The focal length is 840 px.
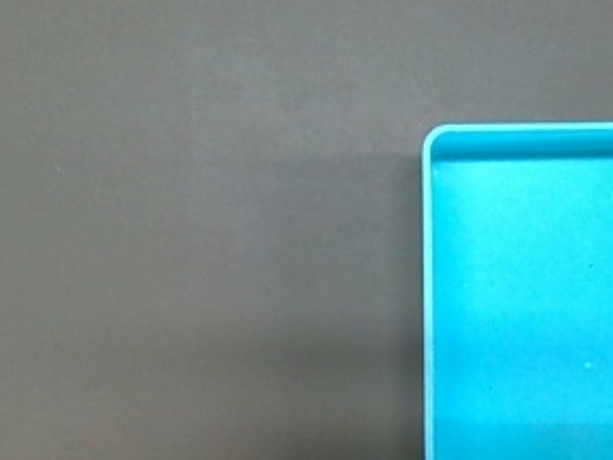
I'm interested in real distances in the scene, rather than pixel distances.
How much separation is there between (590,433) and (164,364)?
0.303m

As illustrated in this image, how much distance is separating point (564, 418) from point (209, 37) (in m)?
0.357

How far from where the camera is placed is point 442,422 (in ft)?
1.877

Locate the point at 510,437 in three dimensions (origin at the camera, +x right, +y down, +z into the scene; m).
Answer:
(0.143, 0.146, 0.568)

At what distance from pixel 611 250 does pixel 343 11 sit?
0.242 m

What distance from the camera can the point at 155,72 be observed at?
58.0 cm

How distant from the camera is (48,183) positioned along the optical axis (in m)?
0.589

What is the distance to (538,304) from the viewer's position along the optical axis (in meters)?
0.563

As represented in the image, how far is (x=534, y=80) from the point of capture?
22.06 inches

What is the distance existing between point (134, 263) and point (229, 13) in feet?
0.595

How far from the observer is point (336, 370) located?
577 millimetres

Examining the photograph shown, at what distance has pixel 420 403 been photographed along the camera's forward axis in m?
0.573

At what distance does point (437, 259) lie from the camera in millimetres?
568

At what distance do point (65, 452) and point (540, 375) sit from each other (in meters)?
0.343

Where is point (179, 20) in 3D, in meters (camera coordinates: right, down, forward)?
(-0.085, -0.140, 0.578)

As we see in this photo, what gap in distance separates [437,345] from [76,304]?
0.255m

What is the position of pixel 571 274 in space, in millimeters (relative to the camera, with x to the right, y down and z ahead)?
(180, 31, 561)

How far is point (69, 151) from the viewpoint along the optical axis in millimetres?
587
